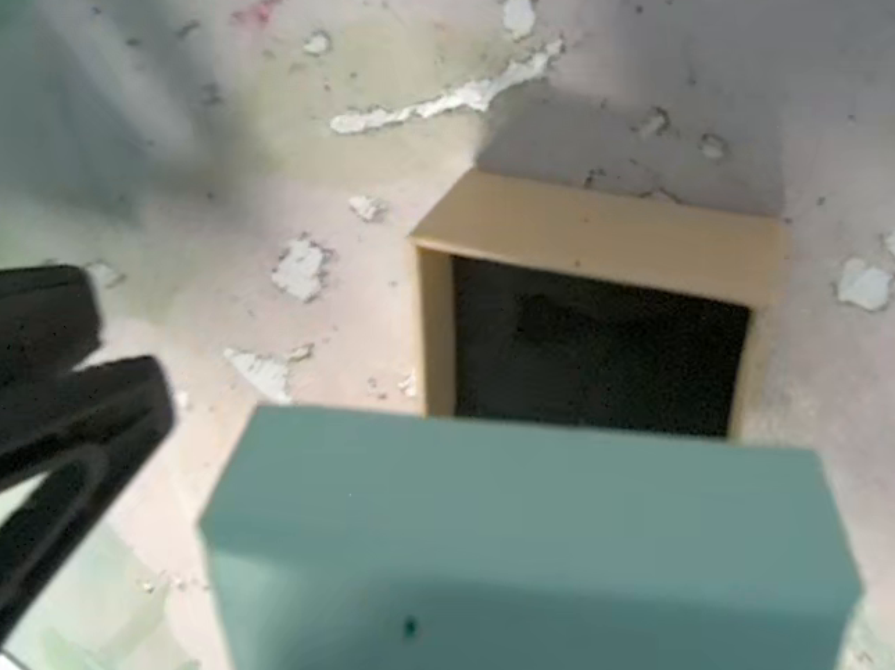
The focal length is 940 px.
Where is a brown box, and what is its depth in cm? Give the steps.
Location: (594, 305)
Edges: (418, 290), (761, 315)
Span in pixels = √((761 − 418)² + (315 − 290)²) = 344 px
Physical span ≈ 5.1 cm
Depth = focal length × physical span ÷ span in pixels = 940 × 5.1 ÷ 344 = 13.9 cm
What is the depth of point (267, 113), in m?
0.16
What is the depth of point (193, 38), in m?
0.16
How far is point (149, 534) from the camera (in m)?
0.20
